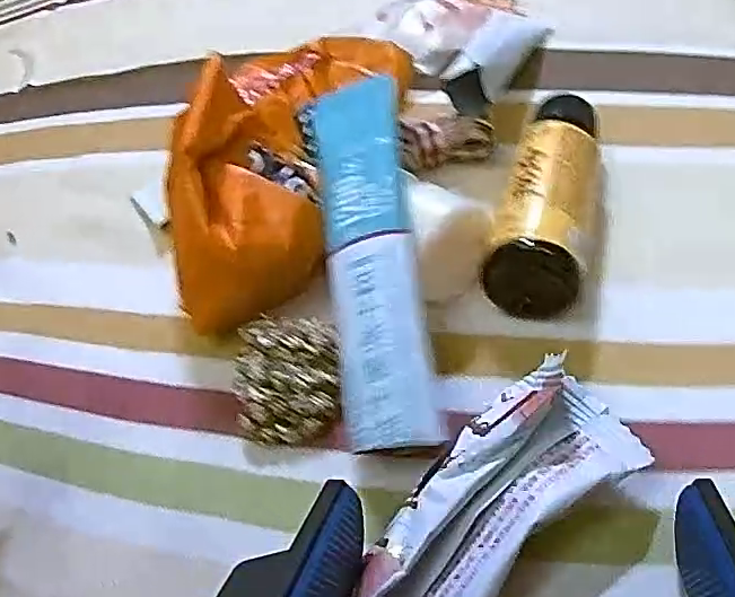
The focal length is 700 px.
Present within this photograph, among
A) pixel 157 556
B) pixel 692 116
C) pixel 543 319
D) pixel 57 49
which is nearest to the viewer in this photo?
pixel 157 556

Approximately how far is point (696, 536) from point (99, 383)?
5.75 inches

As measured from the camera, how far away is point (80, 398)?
0.172 metres

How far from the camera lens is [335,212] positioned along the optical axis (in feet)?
0.508

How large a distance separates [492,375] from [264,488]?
5.5 centimetres

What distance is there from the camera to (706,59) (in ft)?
0.739

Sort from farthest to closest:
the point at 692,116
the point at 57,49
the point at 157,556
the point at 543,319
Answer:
the point at 57,49
the point at 692,116
the point at 543,319
the point at 157,556

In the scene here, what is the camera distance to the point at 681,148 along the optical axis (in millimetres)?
191

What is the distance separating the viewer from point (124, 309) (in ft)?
0.627

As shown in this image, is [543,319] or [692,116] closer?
[543,319]

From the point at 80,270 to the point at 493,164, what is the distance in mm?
132

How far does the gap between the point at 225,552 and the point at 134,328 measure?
7.4cm

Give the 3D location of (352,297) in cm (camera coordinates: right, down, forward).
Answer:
(-0.3, 0.0, 14.5)

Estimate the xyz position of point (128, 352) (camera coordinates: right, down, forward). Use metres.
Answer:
(-0.065, 0.014, 0.180)

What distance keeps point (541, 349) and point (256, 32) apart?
22.2 centimetres

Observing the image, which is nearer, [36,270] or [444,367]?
[444,367]

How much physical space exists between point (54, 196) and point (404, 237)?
16.0cm

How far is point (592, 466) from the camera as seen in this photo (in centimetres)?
11.8

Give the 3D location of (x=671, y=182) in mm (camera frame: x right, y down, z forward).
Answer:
(85, -34, 182)

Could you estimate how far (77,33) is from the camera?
36.5 centimetres

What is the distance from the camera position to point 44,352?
7.36 inches

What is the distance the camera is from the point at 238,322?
0.171m
